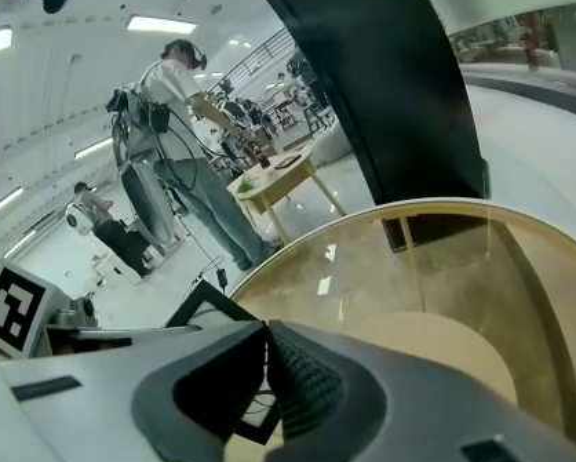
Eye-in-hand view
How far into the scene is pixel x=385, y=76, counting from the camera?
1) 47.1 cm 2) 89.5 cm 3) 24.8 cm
1) 47.1 cm

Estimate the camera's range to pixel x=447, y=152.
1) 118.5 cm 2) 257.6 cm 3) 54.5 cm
3) 54.5 cm

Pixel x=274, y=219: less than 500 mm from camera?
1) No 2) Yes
1) No

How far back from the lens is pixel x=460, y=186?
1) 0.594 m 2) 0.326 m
1) 0.594 m

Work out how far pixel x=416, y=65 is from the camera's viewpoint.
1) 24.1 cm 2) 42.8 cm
2) 42.8 cm

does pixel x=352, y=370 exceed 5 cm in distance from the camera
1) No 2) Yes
2) Yes

